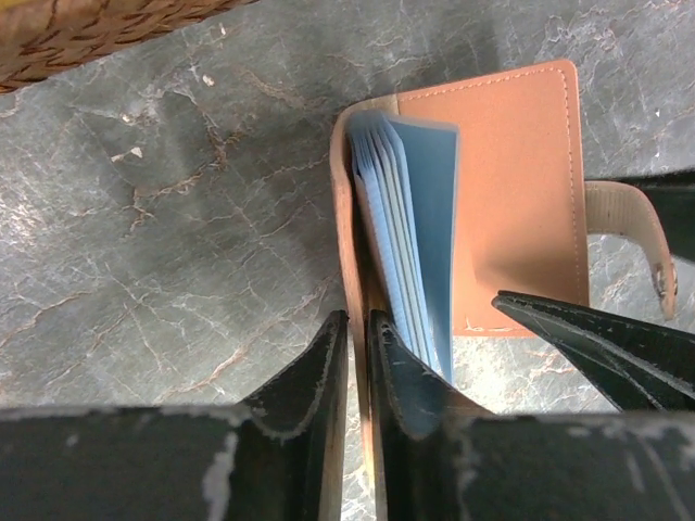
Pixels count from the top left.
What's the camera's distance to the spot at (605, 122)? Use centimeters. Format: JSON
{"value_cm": 23.1}
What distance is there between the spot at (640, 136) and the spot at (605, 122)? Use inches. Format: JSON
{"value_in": 1.2}
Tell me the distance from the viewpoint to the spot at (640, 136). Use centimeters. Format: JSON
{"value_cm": 24.5}
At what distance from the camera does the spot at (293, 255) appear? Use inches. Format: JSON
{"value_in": 7.1}
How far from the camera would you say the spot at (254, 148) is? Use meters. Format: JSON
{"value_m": 0.161}
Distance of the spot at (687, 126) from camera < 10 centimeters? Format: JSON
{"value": false}
